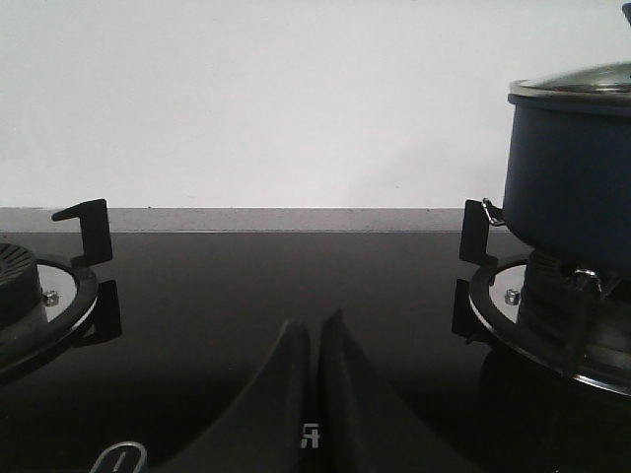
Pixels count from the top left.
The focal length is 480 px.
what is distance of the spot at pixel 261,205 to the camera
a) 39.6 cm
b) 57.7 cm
b
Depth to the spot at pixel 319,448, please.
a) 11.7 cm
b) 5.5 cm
a
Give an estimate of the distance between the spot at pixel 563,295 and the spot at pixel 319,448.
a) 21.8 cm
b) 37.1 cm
a
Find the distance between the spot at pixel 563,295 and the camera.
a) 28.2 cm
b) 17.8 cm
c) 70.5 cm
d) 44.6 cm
a
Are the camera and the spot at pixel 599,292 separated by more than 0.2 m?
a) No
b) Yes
b
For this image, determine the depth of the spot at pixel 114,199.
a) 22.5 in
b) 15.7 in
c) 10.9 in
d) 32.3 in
a
